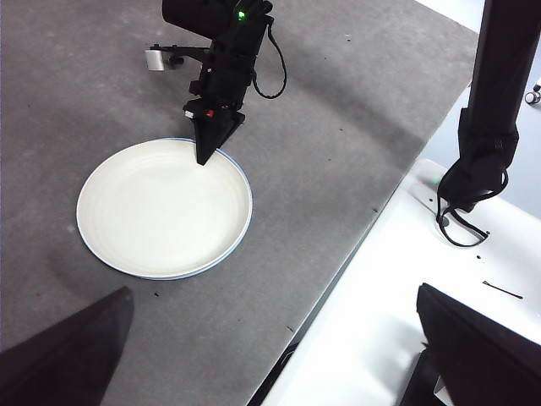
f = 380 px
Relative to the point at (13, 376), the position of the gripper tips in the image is higher.
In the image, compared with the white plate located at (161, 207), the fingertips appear lower.
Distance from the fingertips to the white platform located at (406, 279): 42.8cm.
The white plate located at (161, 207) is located 40.8cm from the end effector's fingertips.
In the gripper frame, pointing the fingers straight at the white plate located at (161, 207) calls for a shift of 15.2cm to the left and 11.0cm down.
